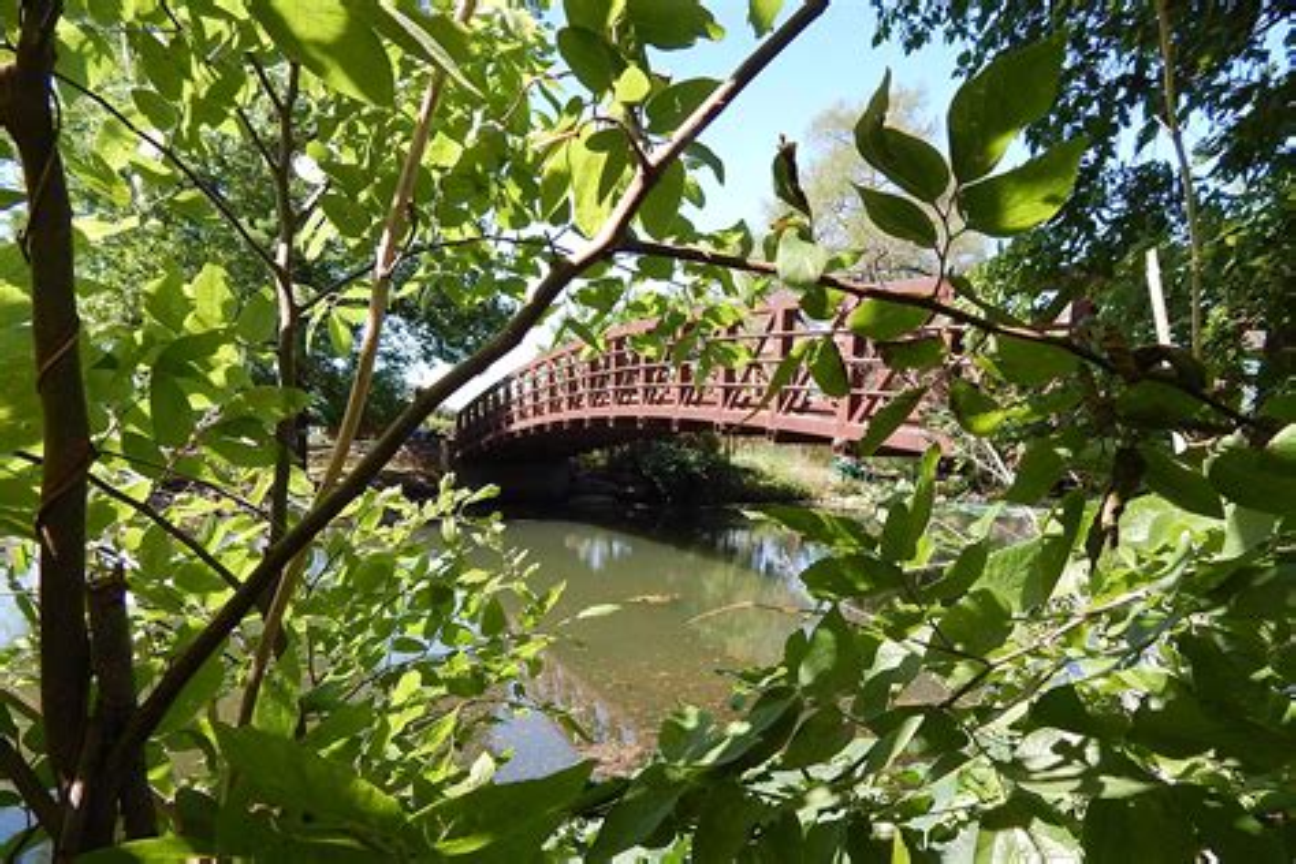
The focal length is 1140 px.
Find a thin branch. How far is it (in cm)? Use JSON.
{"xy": [922, 304], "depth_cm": 114.5}
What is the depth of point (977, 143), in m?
1.116
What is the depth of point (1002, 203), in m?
1.122
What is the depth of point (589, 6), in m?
1.149
